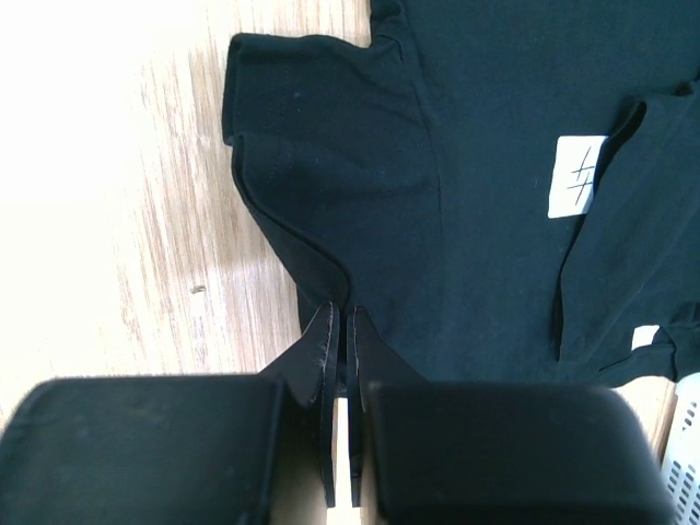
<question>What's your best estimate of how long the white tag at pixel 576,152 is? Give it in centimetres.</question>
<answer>4.8 cm</answer>
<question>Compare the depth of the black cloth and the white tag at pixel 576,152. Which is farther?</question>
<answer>the white tag</answer>
